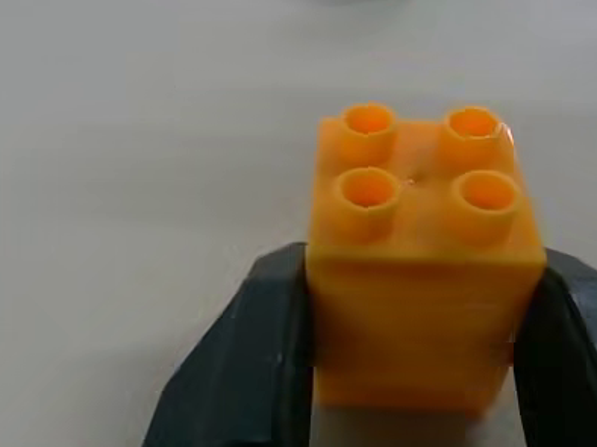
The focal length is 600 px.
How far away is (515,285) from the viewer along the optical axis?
77 millimetres

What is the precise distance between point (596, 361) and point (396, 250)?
2.7 cm

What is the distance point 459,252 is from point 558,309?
14 millimetres

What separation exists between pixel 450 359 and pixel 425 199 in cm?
2.6

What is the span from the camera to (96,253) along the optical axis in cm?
12.6

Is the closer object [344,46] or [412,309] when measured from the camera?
[412,309]

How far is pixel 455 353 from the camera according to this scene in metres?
0.09

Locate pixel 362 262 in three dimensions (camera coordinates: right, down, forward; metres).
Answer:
(0.008, 0.005, 0.077)

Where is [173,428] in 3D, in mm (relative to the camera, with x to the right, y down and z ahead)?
(-13, 21, 64)

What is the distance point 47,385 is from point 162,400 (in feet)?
0.14

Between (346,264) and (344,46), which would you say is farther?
(344,46)

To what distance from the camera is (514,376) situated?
3.55 inches

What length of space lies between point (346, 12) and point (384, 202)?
148 mm

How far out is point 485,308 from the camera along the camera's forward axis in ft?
0.26

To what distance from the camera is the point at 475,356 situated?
0.09 metres

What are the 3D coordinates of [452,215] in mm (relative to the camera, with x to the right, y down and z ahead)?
(20, -1, 77)

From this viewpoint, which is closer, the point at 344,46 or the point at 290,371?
the point at 290,371

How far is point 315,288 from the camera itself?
81mm

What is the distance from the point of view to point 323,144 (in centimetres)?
9.3

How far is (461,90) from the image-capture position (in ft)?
0.56
